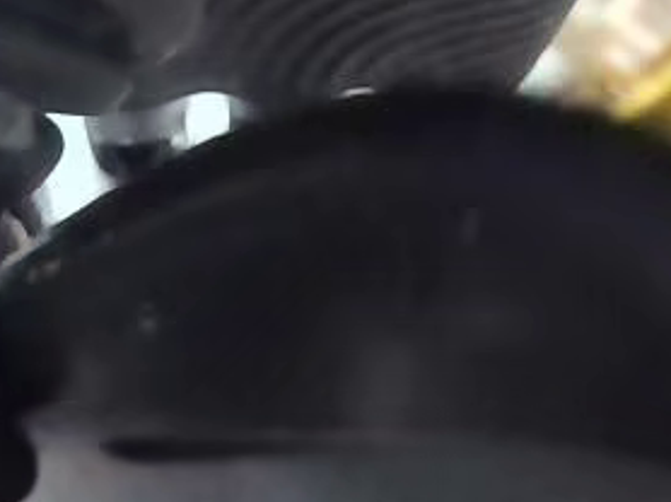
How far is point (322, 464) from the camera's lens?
9.6 cm

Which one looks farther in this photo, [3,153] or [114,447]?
[114,447]

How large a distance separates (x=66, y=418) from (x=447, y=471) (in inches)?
2.01

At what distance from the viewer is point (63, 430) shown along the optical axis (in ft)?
0.313

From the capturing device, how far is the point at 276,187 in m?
0.089

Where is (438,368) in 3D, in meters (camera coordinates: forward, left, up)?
(0.092, -0.012, -0.014)

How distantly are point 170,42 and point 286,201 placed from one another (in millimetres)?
28

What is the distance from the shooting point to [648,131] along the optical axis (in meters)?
0.083

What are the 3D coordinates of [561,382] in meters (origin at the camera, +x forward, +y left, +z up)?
(0.092, -0.026, -0.016)

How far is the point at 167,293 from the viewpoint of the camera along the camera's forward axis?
0.087 m

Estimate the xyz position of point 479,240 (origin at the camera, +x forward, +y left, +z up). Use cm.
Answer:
(8.5, -1.5, 0.1)

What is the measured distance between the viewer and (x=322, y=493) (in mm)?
98

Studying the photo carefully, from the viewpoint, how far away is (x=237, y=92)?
0.099 meters

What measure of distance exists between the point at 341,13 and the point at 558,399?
0.167 ft

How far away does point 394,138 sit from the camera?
0.285 ft

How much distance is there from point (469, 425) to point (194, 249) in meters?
0.041

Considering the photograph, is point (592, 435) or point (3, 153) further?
point (592, 435)

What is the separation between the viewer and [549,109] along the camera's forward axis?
8.0cm

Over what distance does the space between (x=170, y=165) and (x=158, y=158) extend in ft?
0.039

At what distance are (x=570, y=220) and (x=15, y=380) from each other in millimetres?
66
